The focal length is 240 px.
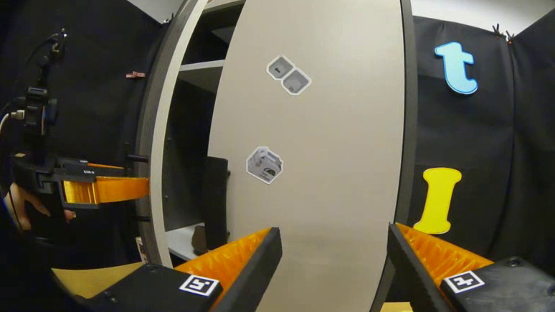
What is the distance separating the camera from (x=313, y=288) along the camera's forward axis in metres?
0.310

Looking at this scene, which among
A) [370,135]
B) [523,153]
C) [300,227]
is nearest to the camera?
[370,135]

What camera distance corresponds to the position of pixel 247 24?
1.107 ft

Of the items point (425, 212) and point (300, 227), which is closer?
point (300, 227)

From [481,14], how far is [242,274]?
4.966 ft

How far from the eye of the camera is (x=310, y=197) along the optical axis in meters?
0.299

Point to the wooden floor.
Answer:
(84,278)

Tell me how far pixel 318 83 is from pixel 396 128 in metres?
0.124

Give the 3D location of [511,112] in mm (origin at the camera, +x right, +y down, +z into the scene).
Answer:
(981, -174, 559)

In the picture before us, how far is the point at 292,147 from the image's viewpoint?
0.305 metres

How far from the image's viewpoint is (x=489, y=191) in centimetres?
63.6

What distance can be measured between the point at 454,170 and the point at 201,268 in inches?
38.18

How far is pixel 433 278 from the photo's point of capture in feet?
0.219

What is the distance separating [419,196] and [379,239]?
2.253 feet

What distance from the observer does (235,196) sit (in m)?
0.343

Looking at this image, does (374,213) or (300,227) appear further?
(300,227)

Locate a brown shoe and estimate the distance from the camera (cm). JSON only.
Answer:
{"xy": [199, 237], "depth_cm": 45.5}

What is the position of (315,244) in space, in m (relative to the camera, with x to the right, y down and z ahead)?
(0.047, 0.146, 0.301)

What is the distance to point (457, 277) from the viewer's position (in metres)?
0.056
